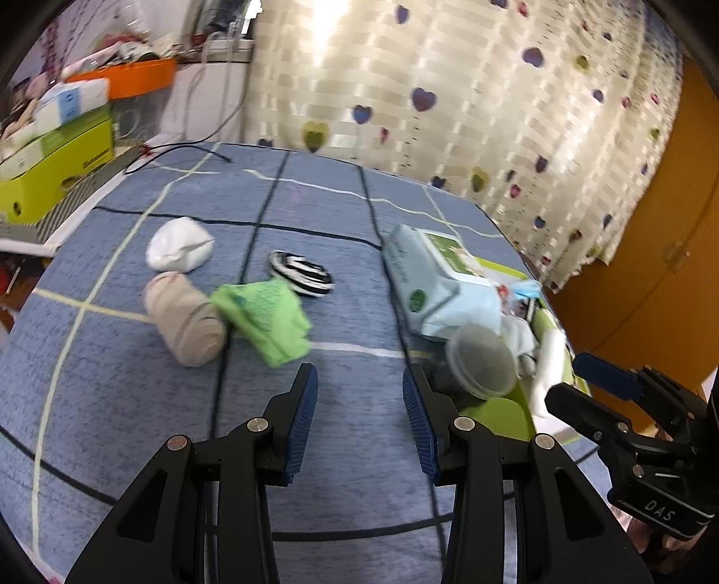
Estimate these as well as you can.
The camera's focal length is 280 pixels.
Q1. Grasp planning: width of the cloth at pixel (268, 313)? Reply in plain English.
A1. Roughly 8 centimetres.

